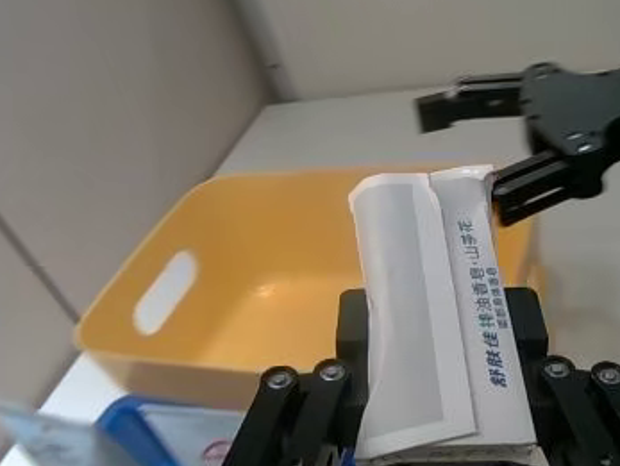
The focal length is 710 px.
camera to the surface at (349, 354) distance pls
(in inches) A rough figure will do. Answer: 6 inches
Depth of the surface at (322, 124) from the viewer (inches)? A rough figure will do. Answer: 38 inches
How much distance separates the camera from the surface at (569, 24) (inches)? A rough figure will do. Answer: 32 inches
